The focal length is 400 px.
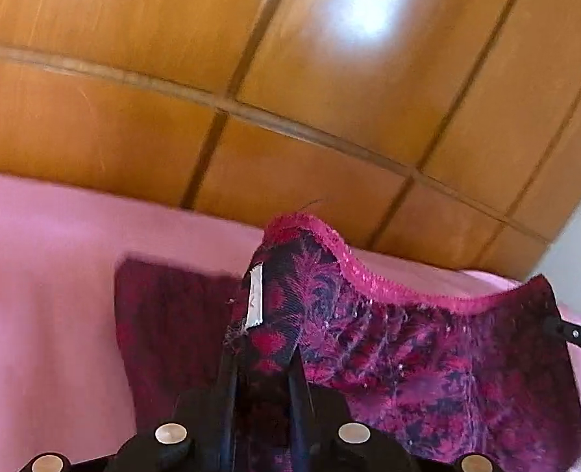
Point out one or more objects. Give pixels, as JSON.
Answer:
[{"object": "white label", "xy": [254, 303]}, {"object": "dark red patterned garment", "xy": [424, 378]}]

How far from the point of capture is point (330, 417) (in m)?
0.08

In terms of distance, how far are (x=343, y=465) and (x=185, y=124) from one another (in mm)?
510

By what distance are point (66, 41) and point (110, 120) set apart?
0.12 m

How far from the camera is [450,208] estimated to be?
768 millimetres

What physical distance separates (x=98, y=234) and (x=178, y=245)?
97mm

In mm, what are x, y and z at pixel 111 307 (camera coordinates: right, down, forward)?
(-160, 64, 332)

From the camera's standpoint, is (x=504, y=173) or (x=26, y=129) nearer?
(x=26, y=129)

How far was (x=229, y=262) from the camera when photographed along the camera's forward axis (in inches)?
18.84

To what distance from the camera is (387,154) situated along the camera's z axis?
64.7 centimetres

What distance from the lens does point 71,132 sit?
462 mm

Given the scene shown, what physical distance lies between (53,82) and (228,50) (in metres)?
0.23

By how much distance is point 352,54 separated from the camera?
51.9 centimetres

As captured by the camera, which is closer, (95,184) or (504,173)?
(95,184)

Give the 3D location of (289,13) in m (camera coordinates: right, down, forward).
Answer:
(0.004, -0.285, 0.460)

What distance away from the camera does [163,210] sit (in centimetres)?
50.4

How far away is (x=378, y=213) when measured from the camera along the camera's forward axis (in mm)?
722

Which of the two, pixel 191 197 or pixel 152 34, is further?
pixel 191 197
